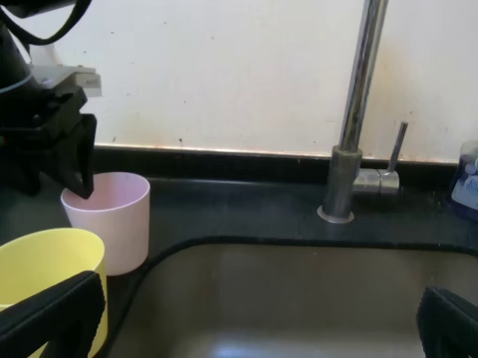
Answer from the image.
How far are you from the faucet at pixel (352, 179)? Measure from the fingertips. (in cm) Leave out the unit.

33.1

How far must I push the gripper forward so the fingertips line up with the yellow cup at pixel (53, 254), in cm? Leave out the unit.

12.1

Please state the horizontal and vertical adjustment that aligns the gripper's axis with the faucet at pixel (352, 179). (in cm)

right 10.8 / down 11.3

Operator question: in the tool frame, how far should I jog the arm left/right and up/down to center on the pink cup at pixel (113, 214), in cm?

left 13.3 / down 8.4

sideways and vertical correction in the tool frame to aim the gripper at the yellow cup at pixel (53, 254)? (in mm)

left 163 / down 91

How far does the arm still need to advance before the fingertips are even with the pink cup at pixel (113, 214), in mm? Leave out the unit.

166

